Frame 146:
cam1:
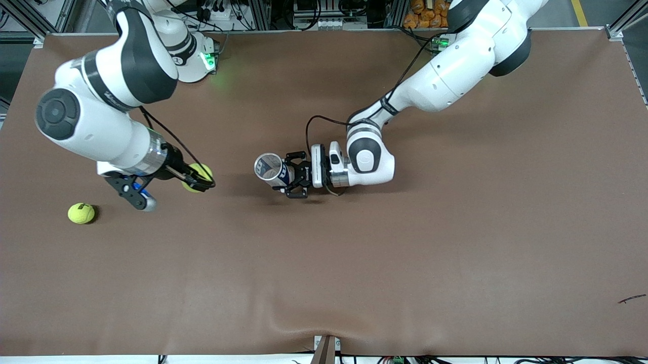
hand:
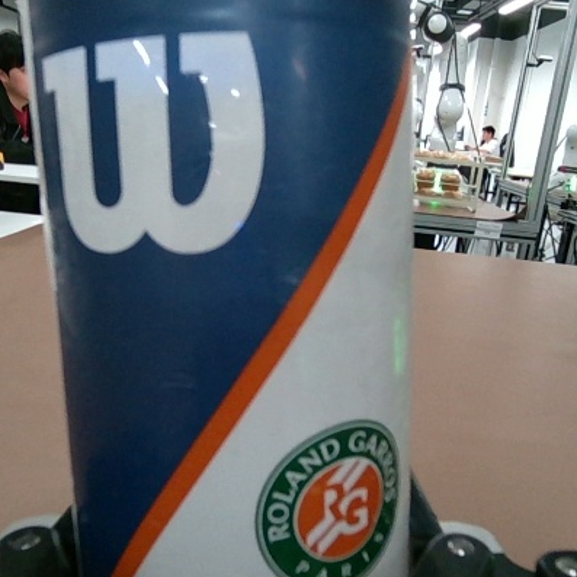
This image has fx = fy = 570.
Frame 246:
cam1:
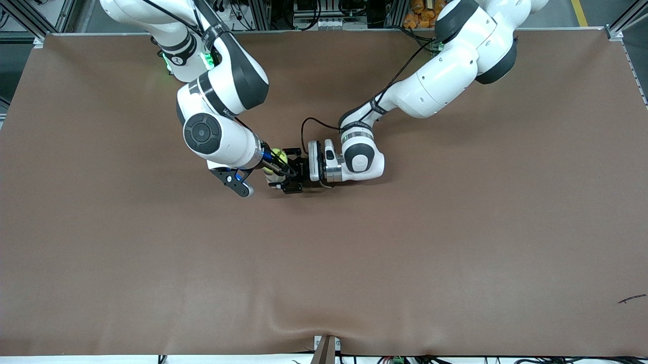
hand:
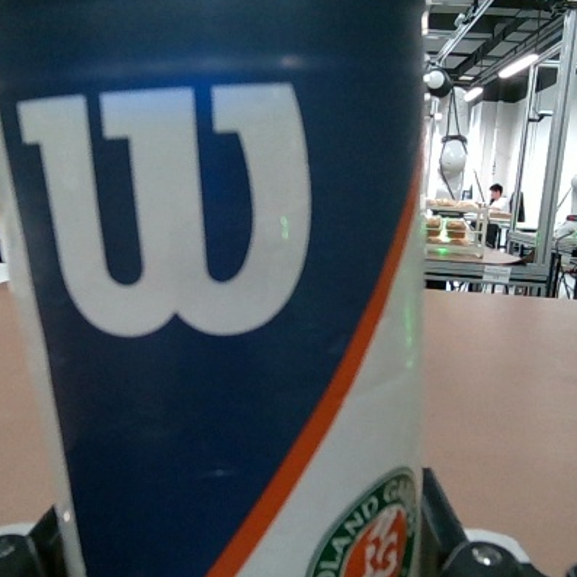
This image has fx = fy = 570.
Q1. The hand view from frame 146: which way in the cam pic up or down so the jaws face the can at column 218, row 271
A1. Up

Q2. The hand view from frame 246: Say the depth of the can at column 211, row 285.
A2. 7.4 centimeters

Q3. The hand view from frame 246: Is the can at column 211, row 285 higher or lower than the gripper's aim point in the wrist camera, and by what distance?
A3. 7.1 centimeters up

